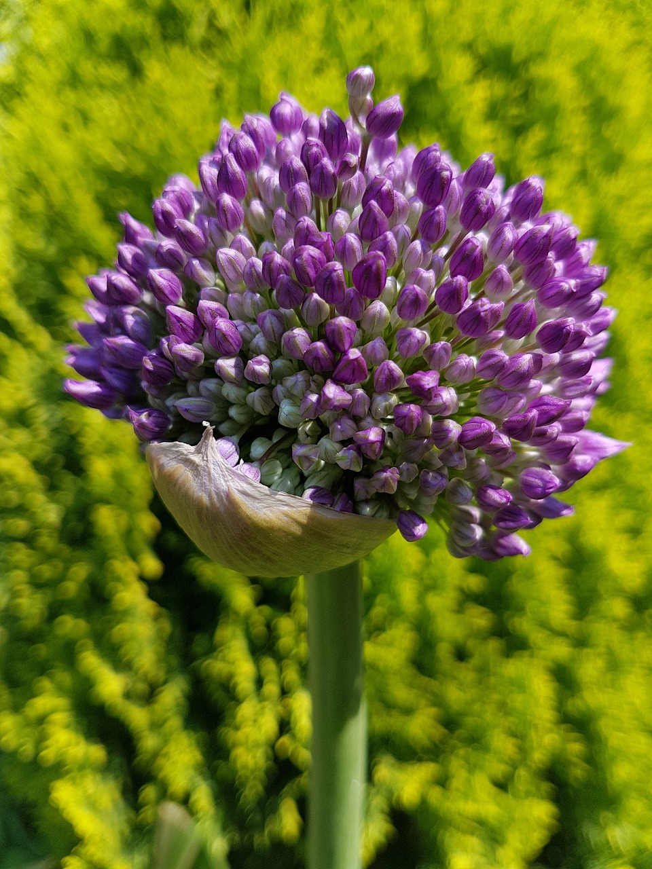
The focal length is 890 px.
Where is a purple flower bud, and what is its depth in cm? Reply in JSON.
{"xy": [333, 134], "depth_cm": 12.7}
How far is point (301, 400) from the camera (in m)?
0.120
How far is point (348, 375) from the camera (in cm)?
11.8
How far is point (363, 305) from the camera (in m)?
0.120
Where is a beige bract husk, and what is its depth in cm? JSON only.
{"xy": [255, 516], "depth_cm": 11.1}
